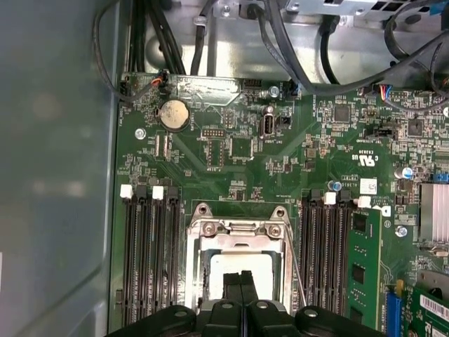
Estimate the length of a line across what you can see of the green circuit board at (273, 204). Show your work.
Actual size ≈ 22.4 cm
Edges: (114, 202), (419, 207)
Size in pixels = √((419 - 114)² + (207 - 202)²) = 305 px
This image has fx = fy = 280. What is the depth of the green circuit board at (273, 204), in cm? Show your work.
Distance = focal length × actual size / size in pixels = 280 × 22.4 / 305 = 20.6 cm
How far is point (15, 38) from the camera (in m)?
0.10
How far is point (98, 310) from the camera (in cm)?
18.2
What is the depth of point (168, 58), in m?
0.21
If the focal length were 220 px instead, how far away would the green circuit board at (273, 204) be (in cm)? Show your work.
Distance = focal length × actual size / size in pixels = 220 × 22.4 / 305 = 16.2 cm
